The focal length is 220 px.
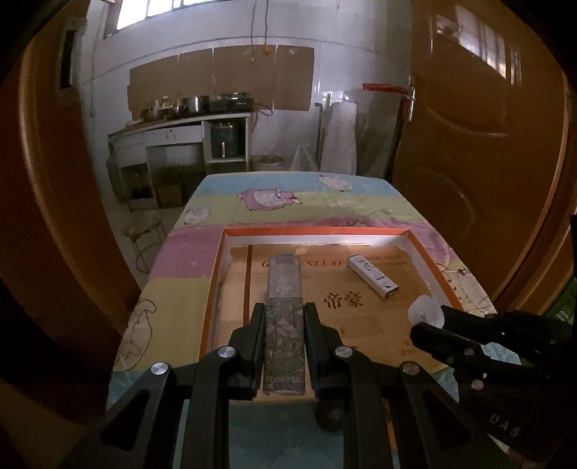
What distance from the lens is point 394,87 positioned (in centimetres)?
105.7

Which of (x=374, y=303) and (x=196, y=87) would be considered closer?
(x=374, y=303)

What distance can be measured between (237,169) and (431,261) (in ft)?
5.305

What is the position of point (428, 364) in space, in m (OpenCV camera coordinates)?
(0.157, 0.124, 0.184)

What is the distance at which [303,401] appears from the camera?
0.165 metres

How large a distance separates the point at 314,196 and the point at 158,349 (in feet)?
1.347

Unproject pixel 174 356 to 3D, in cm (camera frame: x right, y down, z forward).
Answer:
(-11.3, 10.6, 18.5)

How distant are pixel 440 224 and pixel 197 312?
33.47 inches

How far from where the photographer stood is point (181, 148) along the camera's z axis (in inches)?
62.69

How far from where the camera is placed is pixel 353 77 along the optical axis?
59.91 inches

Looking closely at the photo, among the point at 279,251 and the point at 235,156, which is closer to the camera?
the point at 279,251

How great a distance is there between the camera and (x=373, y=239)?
1.099 feet

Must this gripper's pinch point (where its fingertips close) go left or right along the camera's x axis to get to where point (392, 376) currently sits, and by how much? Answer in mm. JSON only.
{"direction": "right", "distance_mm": 40}

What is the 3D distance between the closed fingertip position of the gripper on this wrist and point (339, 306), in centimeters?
13.3

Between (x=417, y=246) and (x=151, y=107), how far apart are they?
2.335m

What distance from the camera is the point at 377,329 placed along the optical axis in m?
0.222

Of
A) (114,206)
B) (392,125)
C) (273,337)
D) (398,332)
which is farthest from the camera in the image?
(114,206)

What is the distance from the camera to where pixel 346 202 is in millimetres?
459

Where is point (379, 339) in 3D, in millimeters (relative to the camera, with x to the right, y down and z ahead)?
(101, 95, 213)

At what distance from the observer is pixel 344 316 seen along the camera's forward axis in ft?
0.771

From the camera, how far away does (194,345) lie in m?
0.198

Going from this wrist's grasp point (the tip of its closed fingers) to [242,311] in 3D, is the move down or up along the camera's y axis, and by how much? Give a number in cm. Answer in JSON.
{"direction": "down", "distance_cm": 3.1}

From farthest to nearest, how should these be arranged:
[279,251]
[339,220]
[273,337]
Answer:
[339,220] → [279,251] → [273,337]

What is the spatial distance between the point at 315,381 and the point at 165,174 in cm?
207.4

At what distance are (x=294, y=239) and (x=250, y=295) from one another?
11.6 centimetres

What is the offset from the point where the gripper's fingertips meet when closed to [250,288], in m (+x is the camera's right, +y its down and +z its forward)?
(-0.041, 0.008, 0.126)

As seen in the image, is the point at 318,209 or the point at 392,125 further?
the point at 392,125
